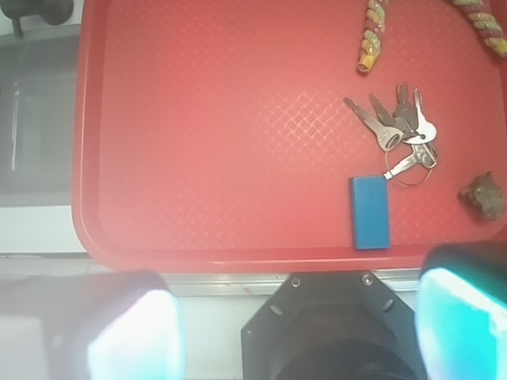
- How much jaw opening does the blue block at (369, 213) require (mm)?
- 30 mm
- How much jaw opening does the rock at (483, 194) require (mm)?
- 35 mm
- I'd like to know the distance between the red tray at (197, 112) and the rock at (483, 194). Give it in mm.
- 253 mm
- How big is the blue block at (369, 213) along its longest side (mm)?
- 62 mm
